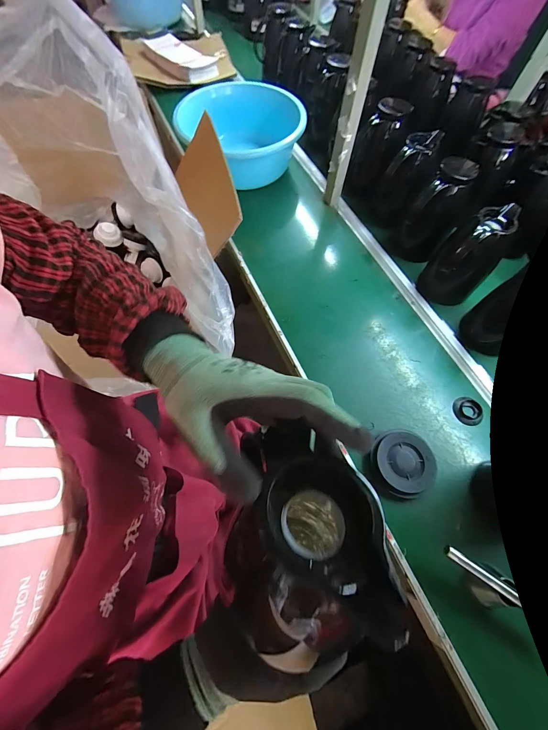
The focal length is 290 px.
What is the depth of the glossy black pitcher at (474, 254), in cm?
67.2
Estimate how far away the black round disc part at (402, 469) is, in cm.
55.7
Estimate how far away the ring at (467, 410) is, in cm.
61.4
